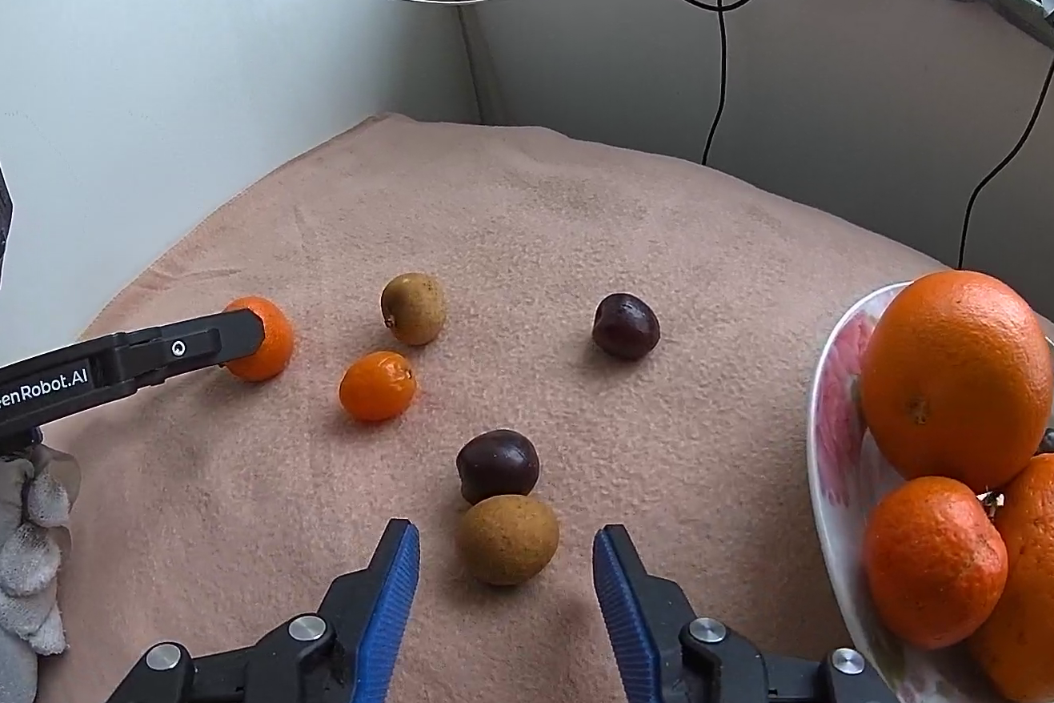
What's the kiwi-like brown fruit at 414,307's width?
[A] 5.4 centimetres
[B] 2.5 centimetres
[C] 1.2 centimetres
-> B
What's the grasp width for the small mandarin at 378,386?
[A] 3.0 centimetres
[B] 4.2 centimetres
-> A
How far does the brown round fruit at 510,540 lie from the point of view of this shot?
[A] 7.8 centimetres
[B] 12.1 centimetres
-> B
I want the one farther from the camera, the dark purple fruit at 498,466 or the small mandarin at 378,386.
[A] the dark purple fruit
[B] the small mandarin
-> B
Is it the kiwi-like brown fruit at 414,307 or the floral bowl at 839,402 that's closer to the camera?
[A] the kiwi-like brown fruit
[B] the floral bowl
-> B
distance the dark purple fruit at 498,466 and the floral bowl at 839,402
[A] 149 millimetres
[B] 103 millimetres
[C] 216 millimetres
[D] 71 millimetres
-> B
